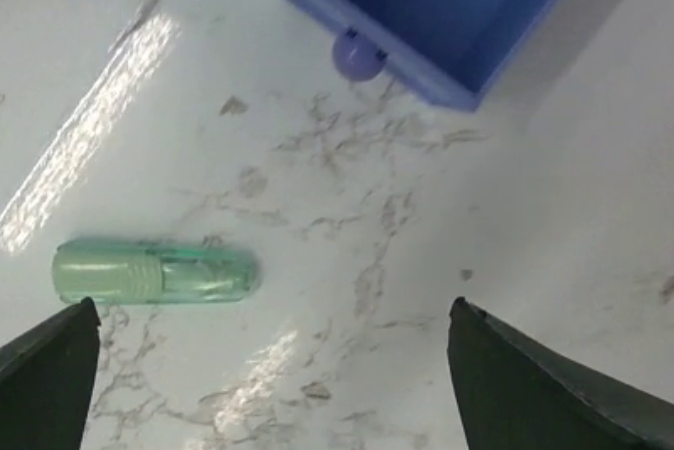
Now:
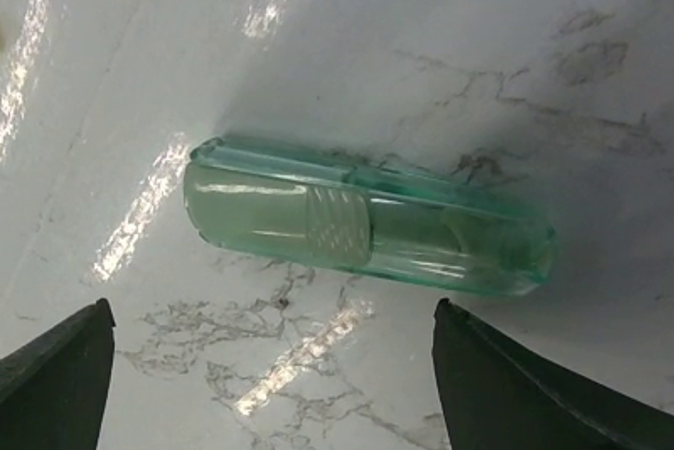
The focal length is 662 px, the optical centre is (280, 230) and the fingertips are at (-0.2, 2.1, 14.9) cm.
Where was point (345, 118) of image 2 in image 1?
[144, 223]
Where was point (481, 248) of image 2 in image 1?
[221, 278]
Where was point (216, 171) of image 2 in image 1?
[74, 255]
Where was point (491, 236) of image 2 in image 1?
[225, 271]
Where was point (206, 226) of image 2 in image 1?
[65, 290]
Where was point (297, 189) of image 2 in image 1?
[122, 261]
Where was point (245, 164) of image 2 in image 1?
[91, 250]
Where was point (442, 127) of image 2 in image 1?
[193, 223]
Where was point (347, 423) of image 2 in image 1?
[152, 423]
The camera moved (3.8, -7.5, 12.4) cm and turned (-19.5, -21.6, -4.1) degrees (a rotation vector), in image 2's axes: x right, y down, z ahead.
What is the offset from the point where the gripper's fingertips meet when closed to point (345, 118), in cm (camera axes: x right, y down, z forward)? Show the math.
Match in image 1: (144, 223)
Lens distortion: small
Without the rotation = (144, 223) rotated by (19.5, 21.6, 4.1) degrees = (408, -16)
Parallax in y = -16 - 118 = -134 px
Pixels from centre = -16 - 230 = -246 px
Depth = (focal length * move down - pixels from centre * move ahead) / parallax = (662 * (-7.5) - (-246) * 12.4) / (-134) = (-4965 - (-3050.4)) / (-134) = -1914.6 / (-134) = 14.3 cm
Right of the camera = (x - centre x) * depth / focal length = (345 - 280) * 14.3 / 662 = 1.4 cm
Down from the camera = (y - centre y) * depth / focal length = (118 - 230) * 14.3 / 662 = -2.4 cm
Offset = (right, down, depth) - fingertips = (1.4, -2.4, 14.3) - (-0.2, 2.1, 14.9) = (1.6, -4.5, -0.6) cm
Would closing now pinch that exact spot? no
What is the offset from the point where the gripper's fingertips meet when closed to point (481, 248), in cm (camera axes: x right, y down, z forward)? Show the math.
Match in image 1: (221, 278)
Lens distortion: small
Without the rotation = (221, 278) rotated by (19.5, 21.6, 4.1) degrees = (486, 48)
Parallax in y = 48 - 248 = -200 px
Pixels from centre = 48 - 230 = -182 px
Depth = (focal length * move down - pixels from centre * move ahead) / parallax = (662 * (-7.5) - (-182) * 12.4) / (-200) = (-4965 - (-2256.8)) / (-200) = -2708.2 / (-200) = 13.5 cm
Right of the camera = (x - centre x) * depth / focal length = (481 - 280) * 13.5 / 662 = 4.1 cm
Down from the camera = (y - centre y) * depth / focal length = (248 - 230) * 13.5 / 662 = 0.4 cm
Offset = (right, down, depth) - fingertips = (4.1, 0.4, 13.5) - (-0.2, 2.1, 14.9) = (4.3, -1.7, -1.4) cm
Would closing now pinch that exact spot? no
